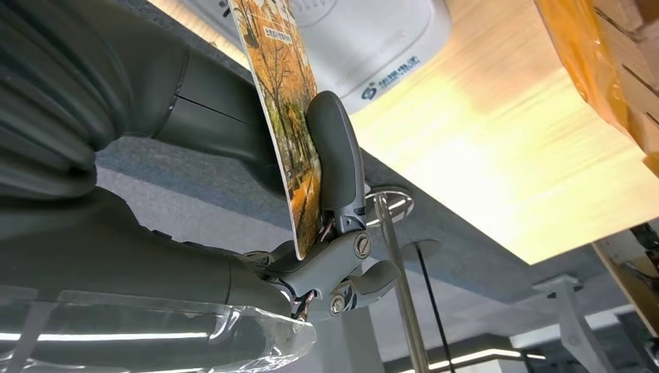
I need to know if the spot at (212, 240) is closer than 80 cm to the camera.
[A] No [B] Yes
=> [A] No
